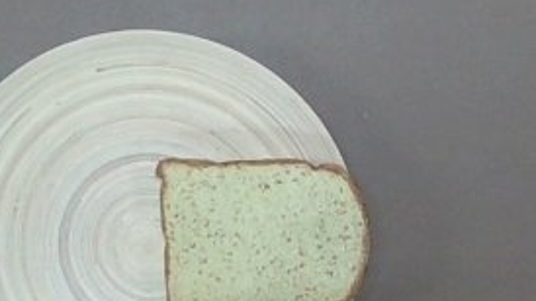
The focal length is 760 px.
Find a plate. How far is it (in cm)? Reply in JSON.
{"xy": [45, 215], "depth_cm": 54.3}
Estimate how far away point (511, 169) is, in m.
0.548
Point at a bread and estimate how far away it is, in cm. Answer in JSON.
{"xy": [268, 237], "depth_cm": 51.4}
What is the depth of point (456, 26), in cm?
53.6
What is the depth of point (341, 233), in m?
0.500
